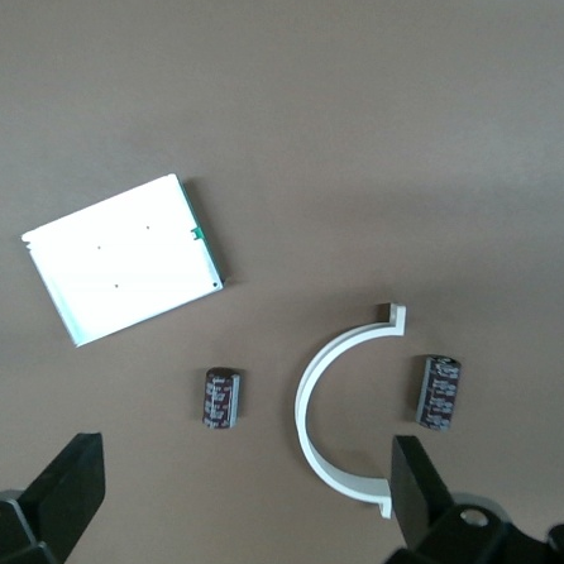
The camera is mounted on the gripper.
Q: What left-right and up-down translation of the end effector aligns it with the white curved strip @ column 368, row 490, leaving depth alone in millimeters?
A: That's 93 mm right and 159 mm down.
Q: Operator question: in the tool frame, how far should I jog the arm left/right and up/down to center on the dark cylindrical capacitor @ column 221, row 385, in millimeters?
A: Go 38 mm left and 52 mm down.
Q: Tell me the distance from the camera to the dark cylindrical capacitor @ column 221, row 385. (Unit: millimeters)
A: Its depth is about 419 mm.
